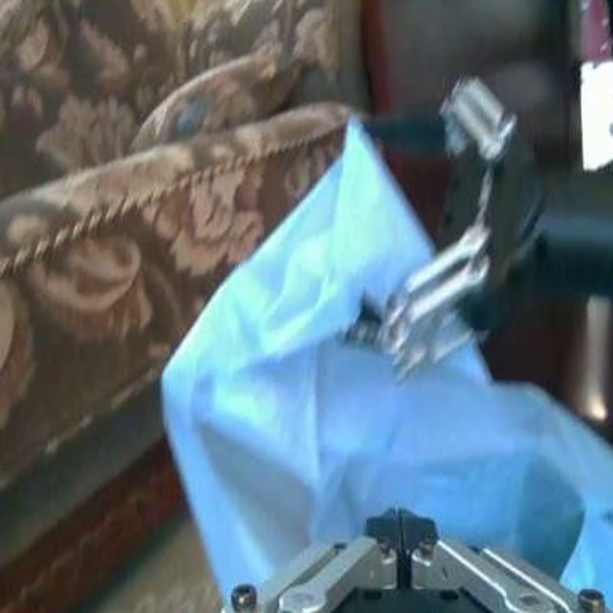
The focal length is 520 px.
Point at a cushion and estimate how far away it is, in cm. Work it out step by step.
Pixel: (247, 89)
Opposite edges: (150, 115), (297, 76)
Span in the image = sqrt((297 - 150)^2 + (115 - 76)^2) = 152 px
Real span ≈ 34.2 cm
Depth = focal length * real span / span in the image = 520 * 34.2 / 152 = 117.0 cm
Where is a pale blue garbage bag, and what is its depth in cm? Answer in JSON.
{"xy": [296, 433], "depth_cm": 27.1}
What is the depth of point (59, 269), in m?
0.623
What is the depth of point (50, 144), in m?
1.162
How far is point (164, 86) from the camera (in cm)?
143.8
